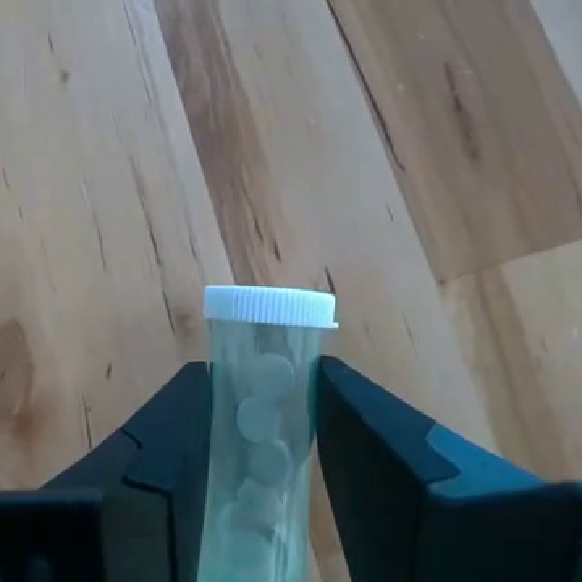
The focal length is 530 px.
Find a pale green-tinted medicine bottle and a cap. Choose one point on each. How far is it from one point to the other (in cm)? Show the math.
Pale green-tinted medicine bottle: at (257, 406), depth ≈ 9.9 cm
Cap: at (270, 304), depth ≈ 9.5 cm
Difference across the image ≈ 1.9 cm
Depth difference = 9.9 - 9.5 = 0.4 cm
Total distance = √(difference across the image² + depth difference²) = √(1.9² + 0.4²) = 1.9 cm
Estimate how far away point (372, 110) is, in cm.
12.7
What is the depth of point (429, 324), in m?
0.117
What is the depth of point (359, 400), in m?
0.084
